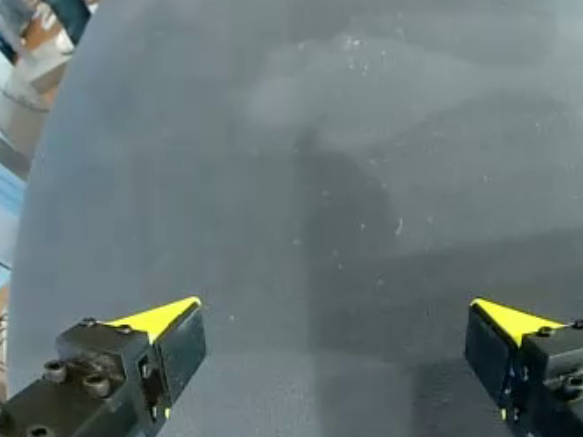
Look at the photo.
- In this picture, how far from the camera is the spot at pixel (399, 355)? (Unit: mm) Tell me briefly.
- I'd estimate 212 millimeters.
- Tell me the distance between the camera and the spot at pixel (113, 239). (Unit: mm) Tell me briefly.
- That's 278 millimeters.
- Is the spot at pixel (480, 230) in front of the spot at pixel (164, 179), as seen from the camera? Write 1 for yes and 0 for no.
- 1
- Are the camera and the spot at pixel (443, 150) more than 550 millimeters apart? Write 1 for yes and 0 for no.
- 0
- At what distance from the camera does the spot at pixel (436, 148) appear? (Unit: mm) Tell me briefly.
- It's roughly 252 millimeters from the lens.
